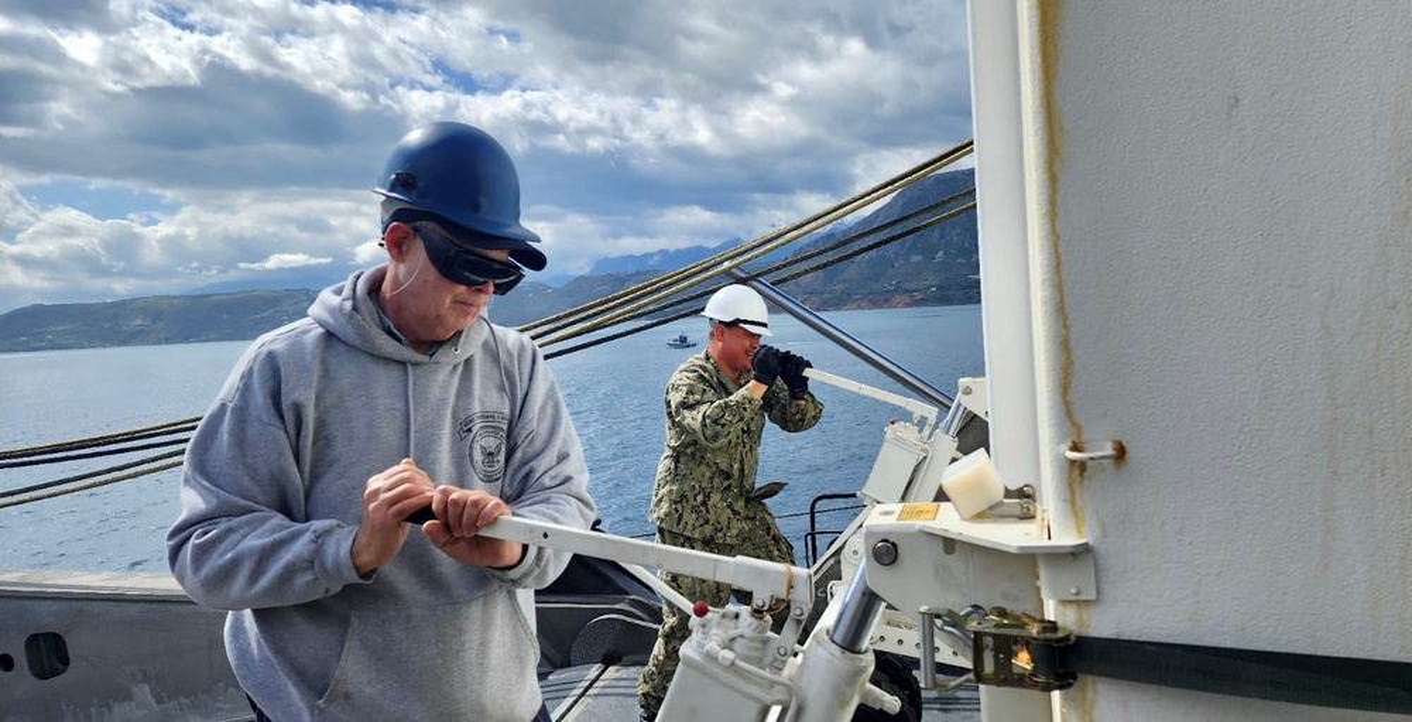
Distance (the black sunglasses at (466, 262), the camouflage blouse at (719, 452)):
2.14 m.
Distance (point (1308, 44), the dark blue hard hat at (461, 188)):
1.22 m.
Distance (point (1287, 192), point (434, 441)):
1.28 m.
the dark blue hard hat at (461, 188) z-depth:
2.14 m.
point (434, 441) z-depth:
2.16 m.
